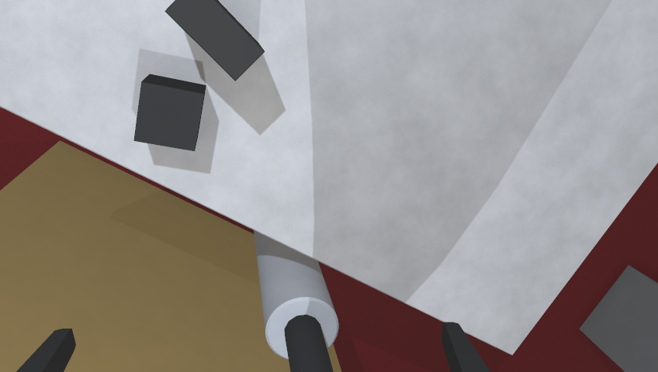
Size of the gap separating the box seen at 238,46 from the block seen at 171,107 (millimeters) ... 34 mm
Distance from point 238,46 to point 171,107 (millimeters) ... 101 mm
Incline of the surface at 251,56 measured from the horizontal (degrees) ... 0 degrees
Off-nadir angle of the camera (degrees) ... 21 degrees
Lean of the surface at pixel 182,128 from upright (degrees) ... 90 degrees
